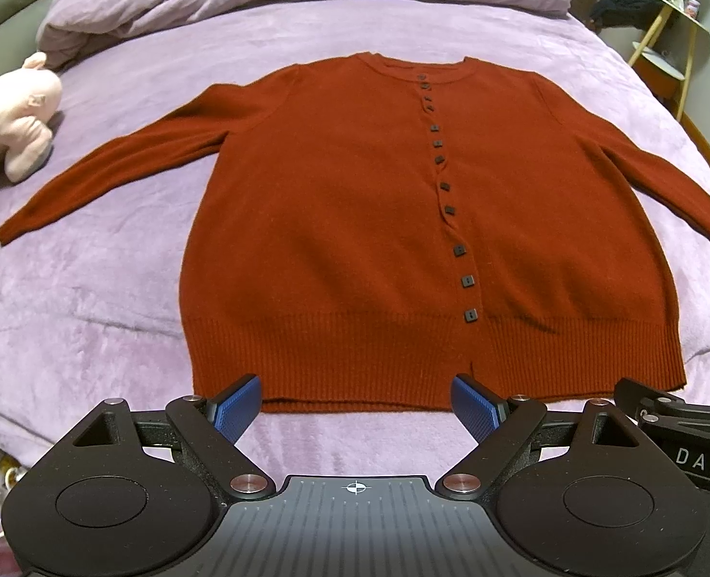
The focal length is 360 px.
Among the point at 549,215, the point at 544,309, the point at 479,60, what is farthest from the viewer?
the point at 479,60

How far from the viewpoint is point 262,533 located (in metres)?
0.05

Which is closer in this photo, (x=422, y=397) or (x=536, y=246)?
(x=422, y=397)

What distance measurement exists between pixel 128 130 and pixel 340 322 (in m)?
0.46

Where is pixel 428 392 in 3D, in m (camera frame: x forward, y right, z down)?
(0.251, 0.054, 0.076)

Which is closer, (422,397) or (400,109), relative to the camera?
(422,397)

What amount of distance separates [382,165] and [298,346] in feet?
0.66

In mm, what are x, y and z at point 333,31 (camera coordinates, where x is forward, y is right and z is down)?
(566, -41, -496)

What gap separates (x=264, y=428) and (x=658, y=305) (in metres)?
0.38

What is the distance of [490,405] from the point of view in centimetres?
9.9

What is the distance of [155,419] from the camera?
82 mm

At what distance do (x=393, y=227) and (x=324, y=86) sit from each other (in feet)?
0.89

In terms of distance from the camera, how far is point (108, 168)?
0.37 m

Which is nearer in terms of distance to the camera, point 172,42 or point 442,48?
point 442,48

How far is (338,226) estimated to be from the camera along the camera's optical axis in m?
0.31

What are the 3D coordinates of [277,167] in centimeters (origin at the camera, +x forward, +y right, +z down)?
(35.4, -8.0, -12.5)

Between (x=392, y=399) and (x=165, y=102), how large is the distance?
55.1cm

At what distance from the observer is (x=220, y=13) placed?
69.9 cm

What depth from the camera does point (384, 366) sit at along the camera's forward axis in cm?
25.9

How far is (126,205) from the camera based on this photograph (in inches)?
13.95

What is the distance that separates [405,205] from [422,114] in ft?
0.53

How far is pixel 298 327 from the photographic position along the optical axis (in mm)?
271

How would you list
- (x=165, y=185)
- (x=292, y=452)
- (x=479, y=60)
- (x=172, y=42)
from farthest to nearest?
(x=172, y=42) > (x=479, y=60) > (x=165, y=185) > (x=292, y=452)
